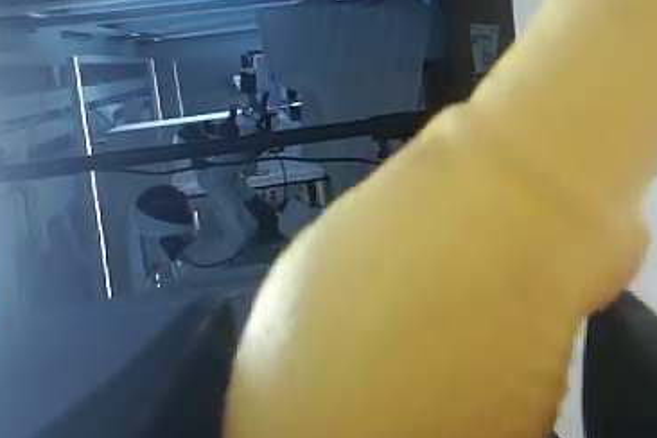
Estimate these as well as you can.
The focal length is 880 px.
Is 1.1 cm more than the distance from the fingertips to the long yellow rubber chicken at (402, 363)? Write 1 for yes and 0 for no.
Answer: 0
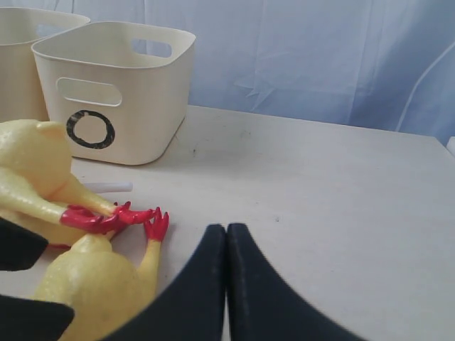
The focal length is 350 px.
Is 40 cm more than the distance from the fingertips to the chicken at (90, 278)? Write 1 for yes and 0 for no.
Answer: 1
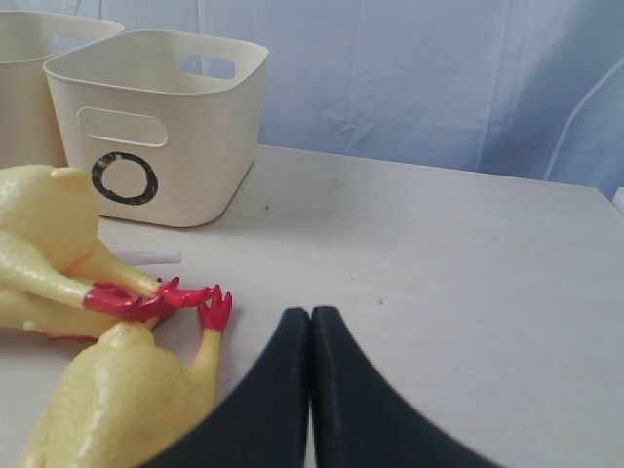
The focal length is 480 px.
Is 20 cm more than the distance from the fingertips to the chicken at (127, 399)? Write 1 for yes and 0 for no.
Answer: 1
